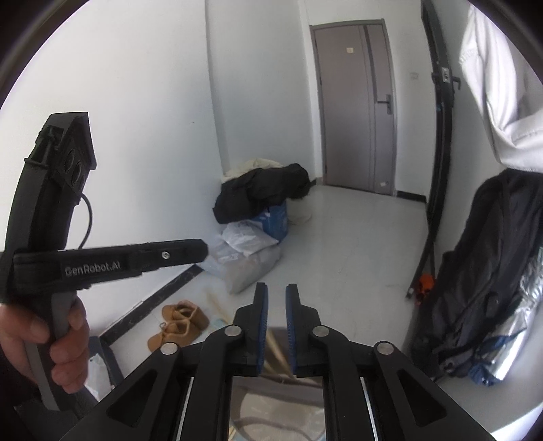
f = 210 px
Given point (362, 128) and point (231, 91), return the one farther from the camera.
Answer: Point (362, 128).
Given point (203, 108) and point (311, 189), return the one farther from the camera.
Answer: Point (311, 189).
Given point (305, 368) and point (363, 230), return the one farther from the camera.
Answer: Point (363, 230).
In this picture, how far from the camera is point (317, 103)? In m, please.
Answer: 1.96 m.
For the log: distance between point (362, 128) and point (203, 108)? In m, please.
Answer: 1.67 m.
